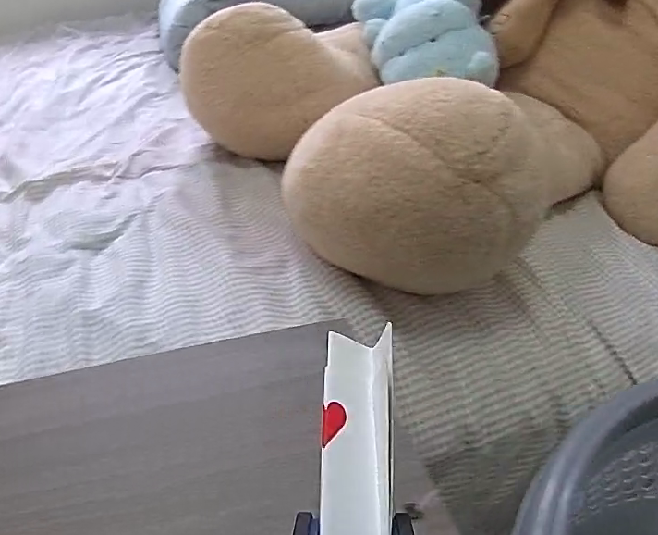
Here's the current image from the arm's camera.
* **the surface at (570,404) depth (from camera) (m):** 0.436
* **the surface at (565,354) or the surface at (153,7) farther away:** surface at (153,7)
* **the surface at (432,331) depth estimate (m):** 0.452
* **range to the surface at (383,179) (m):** 0.372
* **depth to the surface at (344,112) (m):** 0.426
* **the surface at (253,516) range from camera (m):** 0.198
